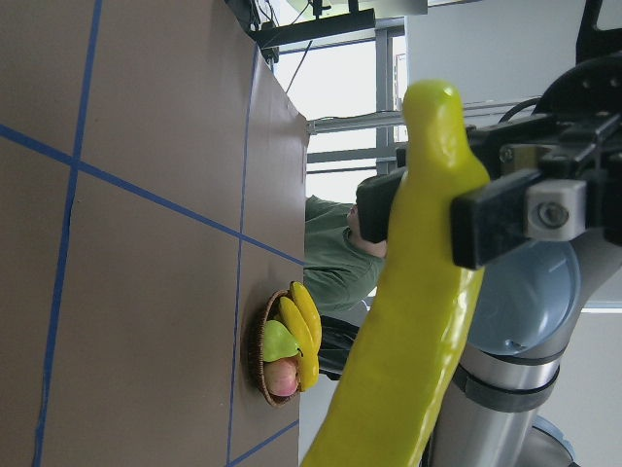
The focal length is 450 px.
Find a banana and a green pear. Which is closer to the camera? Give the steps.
Banana: pixel (298, 292), depth ≈ 94.0 cm
Green pear: pixel (282, 344), depth ≈ 83.4 cm
Compare the depths: 83.4 < 94.0
Closer to the camera: green pear
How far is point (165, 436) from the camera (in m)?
0.594
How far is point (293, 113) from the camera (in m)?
1.150
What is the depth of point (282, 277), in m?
1.047
